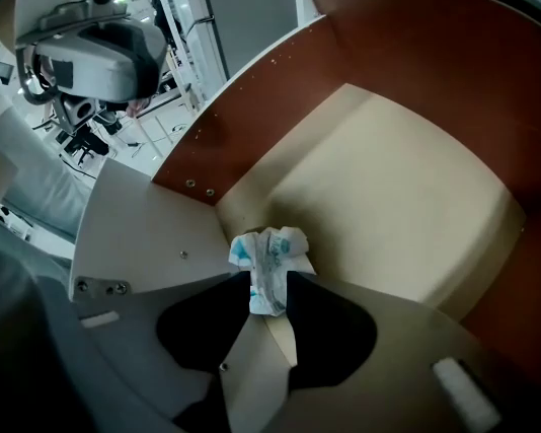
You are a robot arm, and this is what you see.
(1) Distance of pixel column 180, row 164 from the lens?
Solution: I'd estimate 16.2 centimetres.
(2) distance pixel column 273, row 211 and pixel column 236, row 192
Solution: About 7.3 centimetres.
(3) Pick the nearer of pixel column 236, row 192 and pixel column 292, row 114.
Solution: That's pixel column 292, row 114.
(4) Please tell me the depth of pixel column 273, row 211 as seen from the camera.
Solution: Close to 18.8 centimetres.
(5) how far pixel column 292, row 114 from pixel column 361, row 279
Solution: About 20.4 centimetres, straight-line.
(6) In terms of distance to the camera, which is greater: pixel column 361, row 279 or pixel column 318, row 83?
Solution: Pixel column 318, row 83 sits farther back.
(7) distance camera pixel column 221, row 137
Solution: About 15.8 centimetres from the camera.
